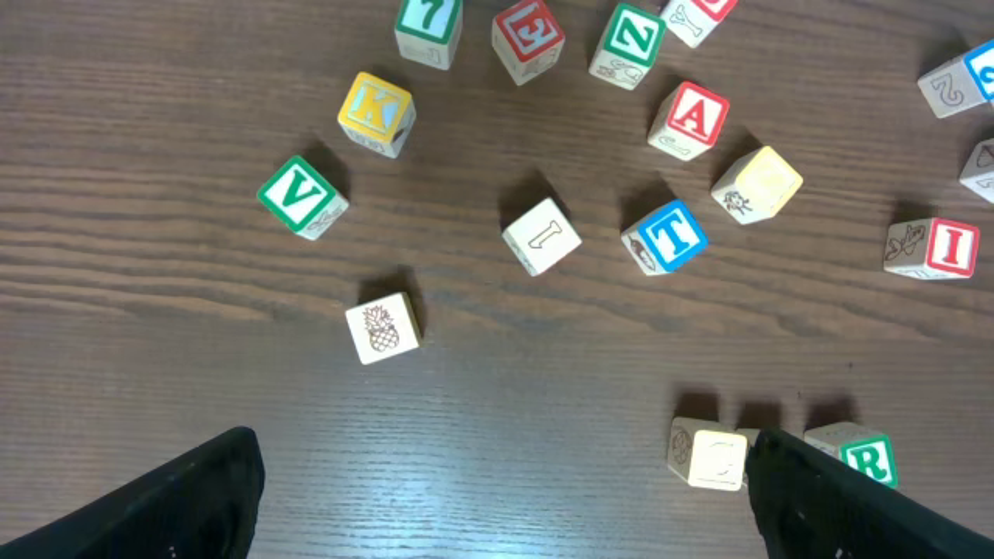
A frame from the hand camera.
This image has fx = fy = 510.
**Question:** To close the horizontal gap between the white picture cube located at (934, 246) and the gripper by moving only the white picture cube located at (934, 246), should it be shifted right or left?
**Answer:** left

**Question:** If this photo were rotated 180 degrees, would the white picture cube located at (934, 246) end up right of centre?
**Answer:** no

**Question:** If you push the red-faced cube located at (685, 131) sideways from its left side, as seen from the camera, does it move toward the gripper or away from the gripper?
**Answer:** away from the gripper

**Question:** To push the red-faced cube located at (685, 131) off the nearer of the photo's left and right edges, which side of it do I poke, right or left?
**Answer:** left

**Question:** Using screen coordinates where y increases downward, is the dy needed to move a cursor from the red-faced cube located at (685, 131) to the white picture cube located at (934, 246) negative or positive?
**Answer:** positive

